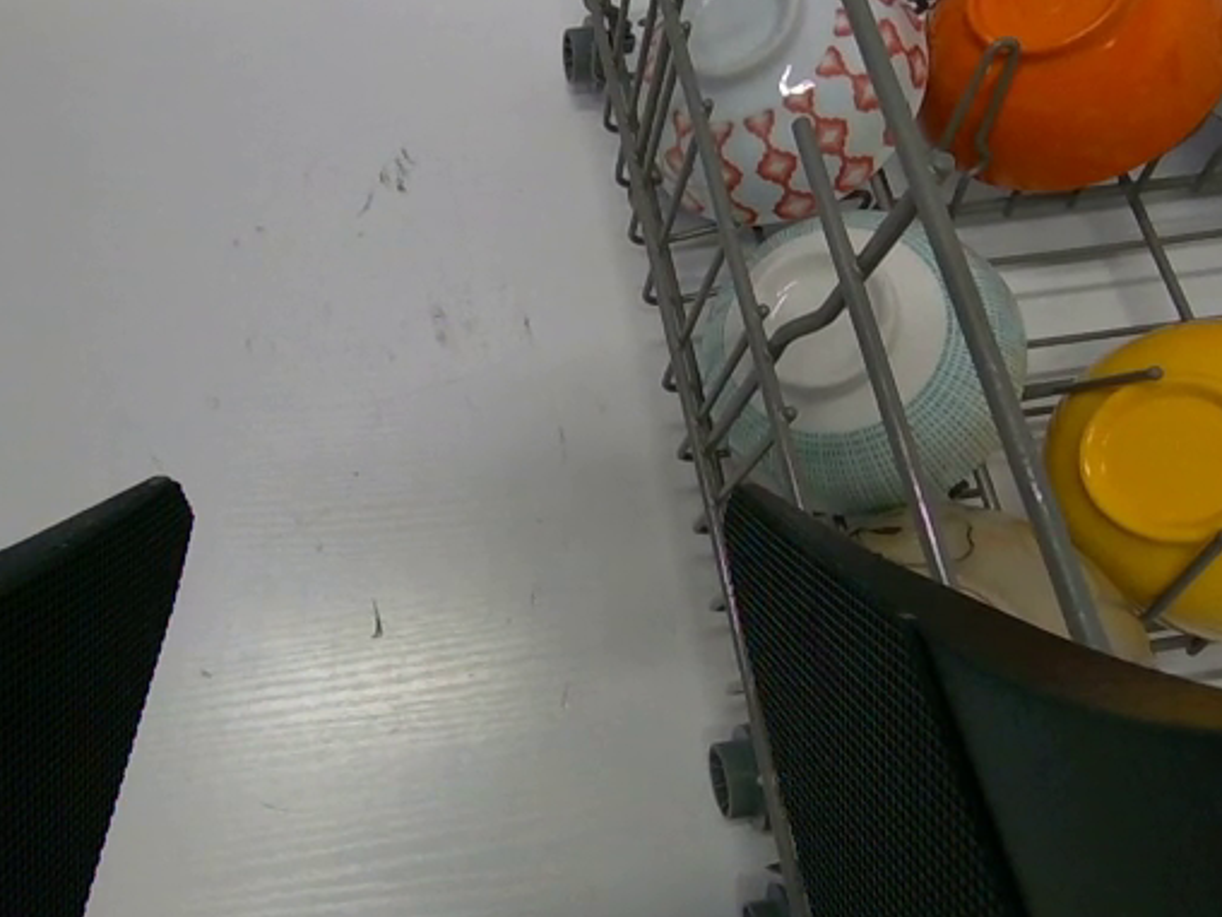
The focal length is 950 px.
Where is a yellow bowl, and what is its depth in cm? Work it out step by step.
Position in the image: (1153, 460)
Opposite edges: (1154, 333), (1154, 600)
Apparent span = 600 - 333 = 267 px
True span ≈ 8.8 cm
Depth = focal length · true span / apparent span = 950 · 8.8 / 267 = 31.3 cm
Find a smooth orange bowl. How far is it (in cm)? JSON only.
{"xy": [1122, 8], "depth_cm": 32.9}
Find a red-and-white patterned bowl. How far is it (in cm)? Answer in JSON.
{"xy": [773, 46], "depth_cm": 33.1}
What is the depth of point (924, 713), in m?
0.082
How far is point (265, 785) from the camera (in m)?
0.352
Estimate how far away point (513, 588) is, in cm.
37.9
